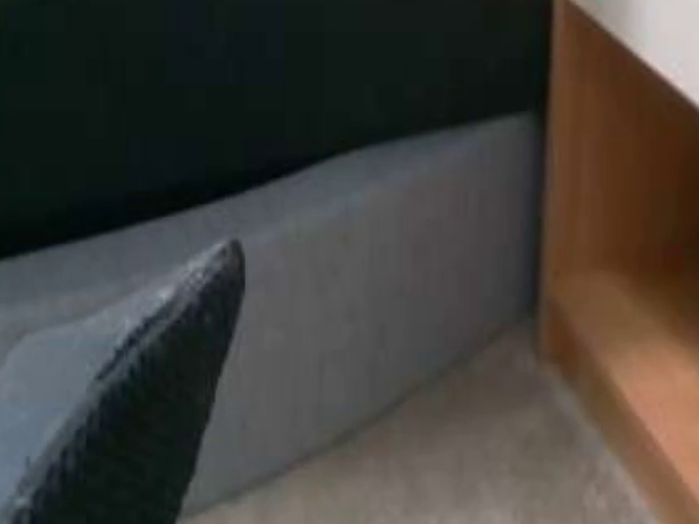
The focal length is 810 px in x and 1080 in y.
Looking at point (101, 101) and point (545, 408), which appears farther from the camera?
point (545, 408)

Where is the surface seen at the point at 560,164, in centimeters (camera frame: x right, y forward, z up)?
(18.4, 68.3, 6.4)

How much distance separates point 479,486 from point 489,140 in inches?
8.68

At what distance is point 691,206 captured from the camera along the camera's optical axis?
0.753 metres

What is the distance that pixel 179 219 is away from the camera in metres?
0.599

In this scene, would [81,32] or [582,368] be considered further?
[582,368]

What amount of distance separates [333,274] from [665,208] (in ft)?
1.111

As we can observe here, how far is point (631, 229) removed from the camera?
0.744 metres

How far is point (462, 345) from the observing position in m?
0.732

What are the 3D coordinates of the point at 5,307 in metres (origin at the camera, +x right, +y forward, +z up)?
(-0.206, 0.556, -0.021)

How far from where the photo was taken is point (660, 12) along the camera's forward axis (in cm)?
45.5

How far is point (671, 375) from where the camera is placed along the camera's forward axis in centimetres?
64.7

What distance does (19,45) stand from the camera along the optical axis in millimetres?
509

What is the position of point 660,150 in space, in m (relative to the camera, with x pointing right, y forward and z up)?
(0.291, 0.717, 0.079)

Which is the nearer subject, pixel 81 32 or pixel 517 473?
pixel 81 32

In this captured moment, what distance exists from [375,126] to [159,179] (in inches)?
5.99

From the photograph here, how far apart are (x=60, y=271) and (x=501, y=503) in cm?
35.6

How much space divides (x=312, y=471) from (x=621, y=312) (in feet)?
0.958

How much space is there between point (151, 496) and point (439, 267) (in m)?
0.584

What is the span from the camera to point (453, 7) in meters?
0.592

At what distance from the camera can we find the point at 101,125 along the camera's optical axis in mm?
548
